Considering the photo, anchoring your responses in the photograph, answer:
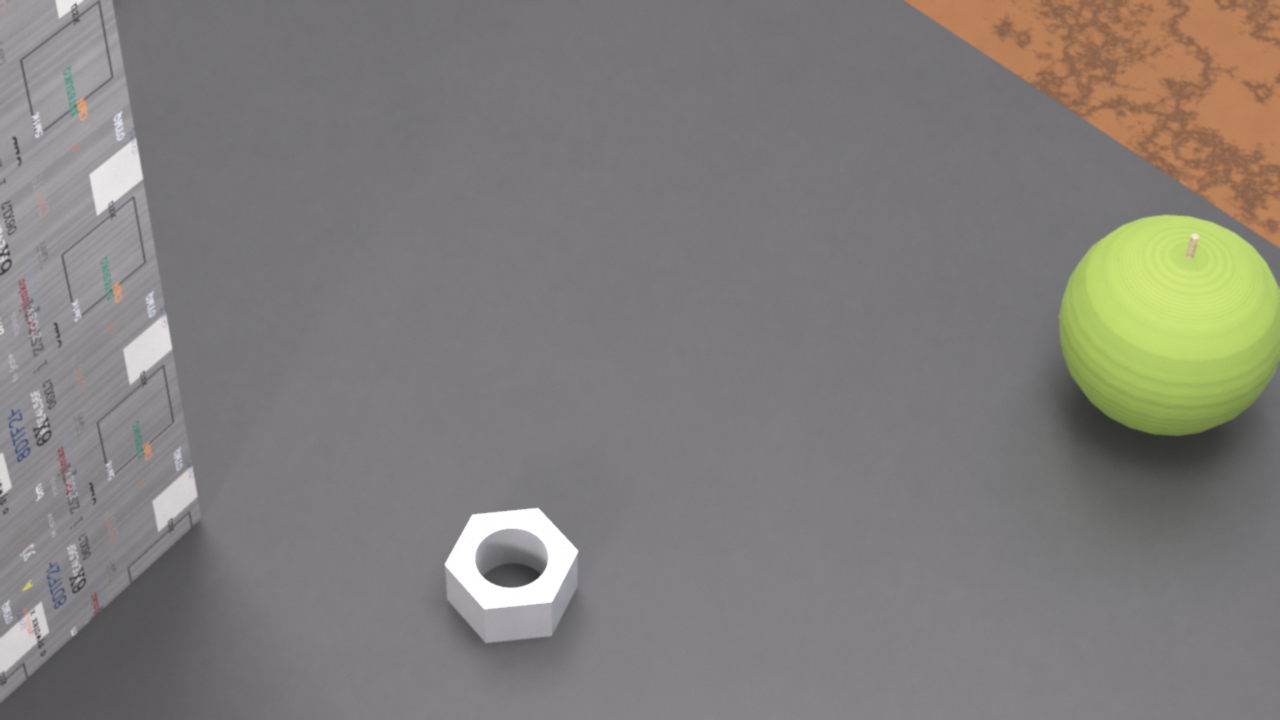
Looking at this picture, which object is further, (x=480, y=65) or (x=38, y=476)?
(x=480, y=65)

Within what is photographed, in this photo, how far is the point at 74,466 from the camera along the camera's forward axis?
852 mm

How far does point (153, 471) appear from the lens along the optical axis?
0.893 meters

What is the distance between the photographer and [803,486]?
951mm

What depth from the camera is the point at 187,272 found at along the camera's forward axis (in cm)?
100.9

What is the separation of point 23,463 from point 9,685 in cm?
9.6

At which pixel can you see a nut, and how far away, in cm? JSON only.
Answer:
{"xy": [506, 547], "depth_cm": 92.0}

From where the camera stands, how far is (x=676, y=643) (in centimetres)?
90.7

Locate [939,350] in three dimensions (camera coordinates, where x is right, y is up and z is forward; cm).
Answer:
(11.0, 0.3, 99.2)

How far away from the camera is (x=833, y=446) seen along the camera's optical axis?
963 millimetres

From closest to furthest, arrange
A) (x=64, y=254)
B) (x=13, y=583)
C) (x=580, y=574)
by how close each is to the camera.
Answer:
(x=64, y=254), (x=13, y=583), (x=580, y=574)

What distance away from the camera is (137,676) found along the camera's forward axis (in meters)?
0.894

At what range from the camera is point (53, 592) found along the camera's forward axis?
2.884 feet

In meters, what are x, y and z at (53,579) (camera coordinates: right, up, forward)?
(-0.189, -0.071, 0.875)

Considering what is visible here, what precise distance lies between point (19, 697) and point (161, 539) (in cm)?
7.2

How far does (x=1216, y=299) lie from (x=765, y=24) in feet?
0.853

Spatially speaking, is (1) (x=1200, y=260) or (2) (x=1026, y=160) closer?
(1) (x=1200, y=260)

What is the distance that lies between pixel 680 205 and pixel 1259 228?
51.76 inches
